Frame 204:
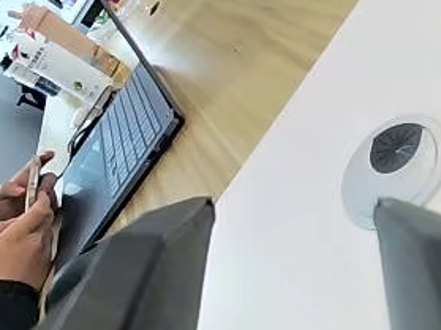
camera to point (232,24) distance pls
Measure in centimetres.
I'd say 49.0 cm.
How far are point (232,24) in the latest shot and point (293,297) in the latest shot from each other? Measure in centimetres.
roughly 33.6 cm
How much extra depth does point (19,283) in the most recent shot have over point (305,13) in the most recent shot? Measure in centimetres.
The gap is 19.8 cm.
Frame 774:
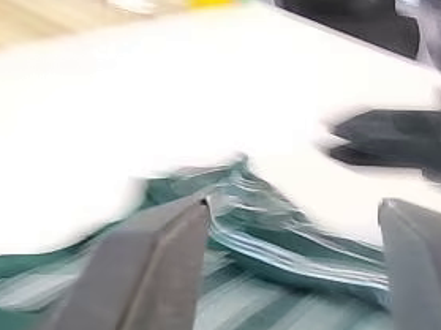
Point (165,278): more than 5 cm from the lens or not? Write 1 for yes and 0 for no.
1
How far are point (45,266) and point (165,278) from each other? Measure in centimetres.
I get 21.1 cm.
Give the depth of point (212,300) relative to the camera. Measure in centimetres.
Roughly 26.0 cm.
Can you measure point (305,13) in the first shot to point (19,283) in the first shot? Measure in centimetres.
That's roughly 43.6 cm.
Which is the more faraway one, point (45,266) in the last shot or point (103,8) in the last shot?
Point (103,8) in the last shot is further away.
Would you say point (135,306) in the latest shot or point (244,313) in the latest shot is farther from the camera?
Point (244,313) in the latest shot is further away.
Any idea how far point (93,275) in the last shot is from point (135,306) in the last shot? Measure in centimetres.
Somewhere around 0.9 cm.
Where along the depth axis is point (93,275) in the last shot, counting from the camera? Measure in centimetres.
Point (93,275) in the last shot sits about 6.9 cm away.
